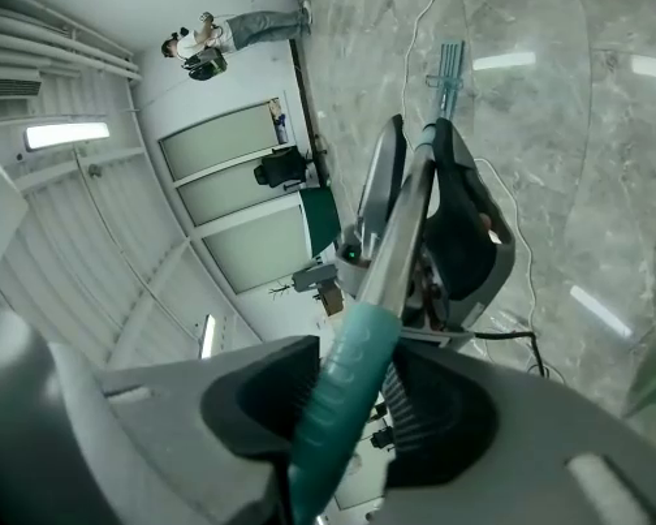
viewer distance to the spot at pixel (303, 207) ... 306 centimeters
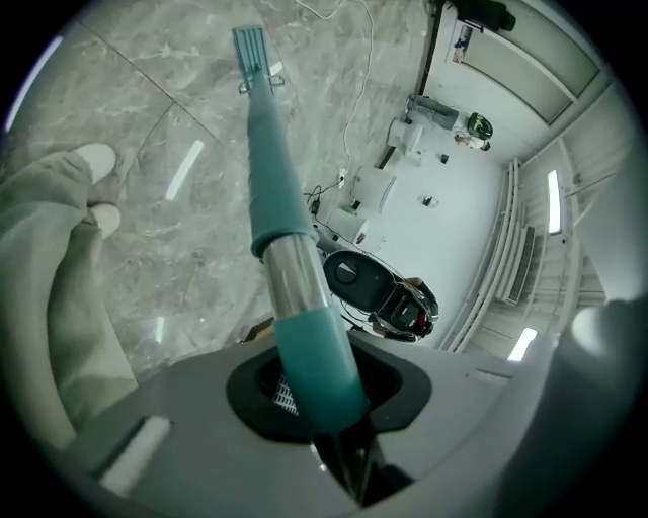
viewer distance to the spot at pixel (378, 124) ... 139 centimeters
